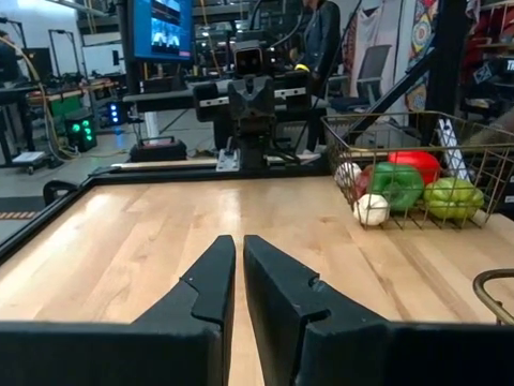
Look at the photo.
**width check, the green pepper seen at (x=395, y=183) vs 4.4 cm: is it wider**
yep

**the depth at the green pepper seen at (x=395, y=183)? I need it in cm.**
51.4 cm

